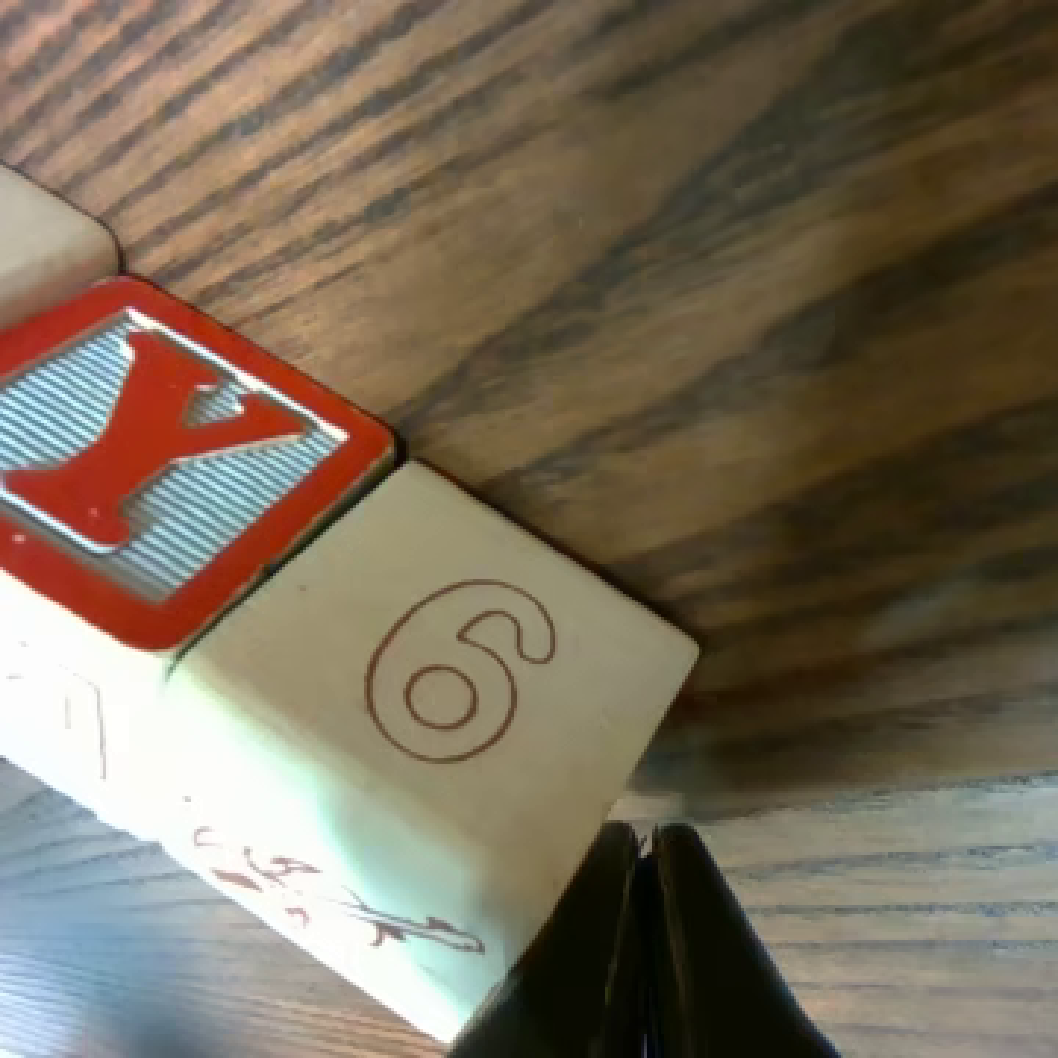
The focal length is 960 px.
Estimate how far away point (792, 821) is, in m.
0.096
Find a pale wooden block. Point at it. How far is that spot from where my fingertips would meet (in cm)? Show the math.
Where the fingertips would meet: pixel (635, 875), depth ~ 9.5 cm
Pale wooden block: pixel (415, 706), depth ~ 7.4 cm
Forward = object depth - fingertip depth = 7.4 - 9.5 = -2.1 cm
Right of the fingertips ~ -1.7 cm
Down from the fingertips ~ -2.1 cm
Straight-line distance = sqrt(forward**2 + right**2 + down**2) = sqrt((-2.1)**2 + (-1.7)**2 + (-2.1)**2) = 3.4 cm
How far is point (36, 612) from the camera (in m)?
0.072
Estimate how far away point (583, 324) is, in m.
0.071
